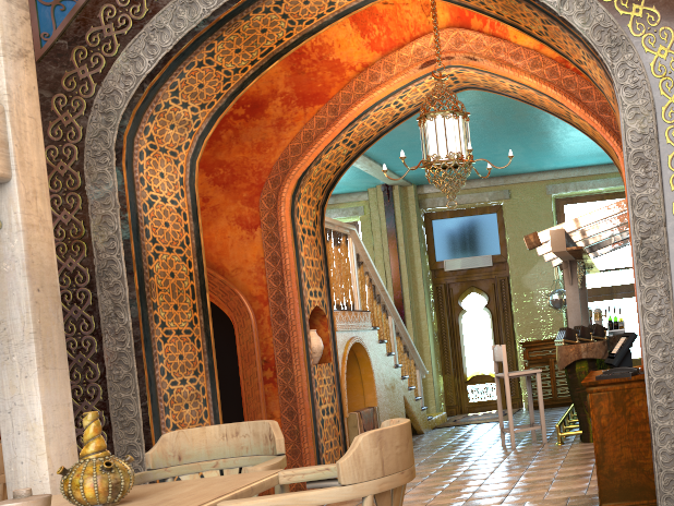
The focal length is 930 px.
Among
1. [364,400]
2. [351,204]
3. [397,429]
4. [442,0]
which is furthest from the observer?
[351,204]

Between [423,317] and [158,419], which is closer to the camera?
[158,419]

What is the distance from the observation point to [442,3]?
9947 millimetres

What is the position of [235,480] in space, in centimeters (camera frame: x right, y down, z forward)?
(-37, 88, 385)

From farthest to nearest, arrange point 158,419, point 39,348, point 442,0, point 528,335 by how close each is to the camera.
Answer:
point 528,335 > point 442,0 > point 158,419 > point 39,348

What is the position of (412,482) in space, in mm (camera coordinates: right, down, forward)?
(777, 2414, 9923)

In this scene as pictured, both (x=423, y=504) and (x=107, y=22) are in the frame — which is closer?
(x=107, y=22)

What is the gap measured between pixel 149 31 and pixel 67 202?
1.35 metres

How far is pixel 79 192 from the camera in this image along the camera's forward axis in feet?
25.1

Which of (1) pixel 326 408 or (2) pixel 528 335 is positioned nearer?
(1) pixel 326 408

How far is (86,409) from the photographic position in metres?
7.53

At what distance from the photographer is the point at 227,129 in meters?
10.9

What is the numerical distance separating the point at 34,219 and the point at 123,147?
7.42ft

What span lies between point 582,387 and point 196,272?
4.93m

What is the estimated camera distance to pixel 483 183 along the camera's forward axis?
17.8 metres

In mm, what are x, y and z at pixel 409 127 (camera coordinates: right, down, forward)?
(954, -1735, 13354)

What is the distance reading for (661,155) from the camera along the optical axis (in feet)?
21.0

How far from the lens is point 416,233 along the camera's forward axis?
58.6 ft

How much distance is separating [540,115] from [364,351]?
4.01m

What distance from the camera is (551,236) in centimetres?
1058

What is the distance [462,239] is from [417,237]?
35.9 inches

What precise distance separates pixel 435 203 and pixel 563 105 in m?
8.14

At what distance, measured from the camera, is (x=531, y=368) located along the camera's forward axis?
1678 centimetres
